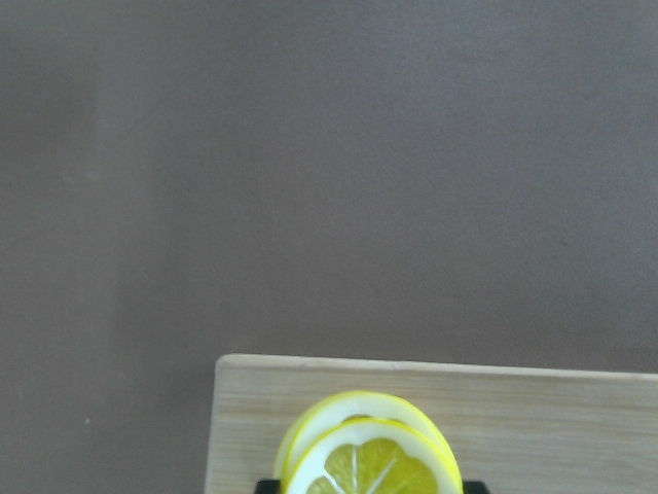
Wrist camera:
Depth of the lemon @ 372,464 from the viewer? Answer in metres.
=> 0.132 metres.
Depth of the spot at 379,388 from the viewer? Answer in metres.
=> 0.169 metres.
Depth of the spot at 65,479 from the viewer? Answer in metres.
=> 0.188 metres.
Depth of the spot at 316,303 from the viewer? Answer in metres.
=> 0.192 metres.
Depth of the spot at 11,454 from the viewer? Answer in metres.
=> 0.191 metres.
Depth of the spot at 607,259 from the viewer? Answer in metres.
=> 0.186 metres.
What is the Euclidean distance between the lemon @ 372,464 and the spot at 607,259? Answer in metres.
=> 0.124 metres.
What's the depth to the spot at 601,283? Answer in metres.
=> 0.185 metres.
